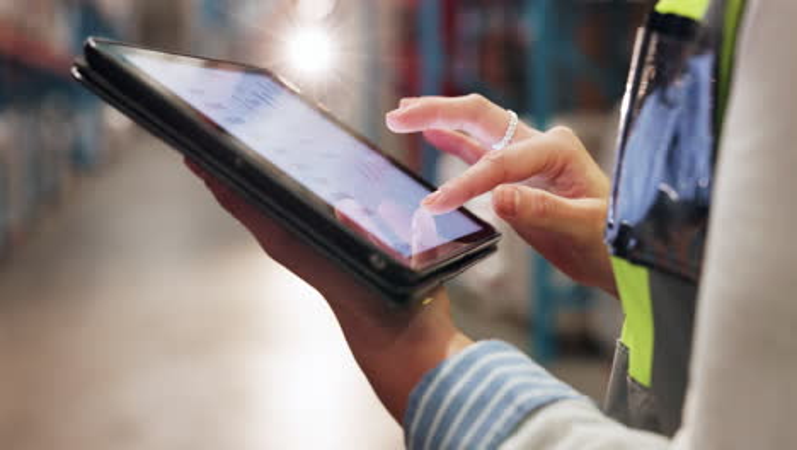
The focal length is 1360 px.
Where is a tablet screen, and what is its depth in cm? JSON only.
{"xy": [310, 152], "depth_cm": 73.5}
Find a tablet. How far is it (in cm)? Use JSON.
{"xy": [292, 162], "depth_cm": 69.0}
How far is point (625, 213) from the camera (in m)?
0.627
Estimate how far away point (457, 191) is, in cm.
68.7
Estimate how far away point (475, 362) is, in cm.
63.2
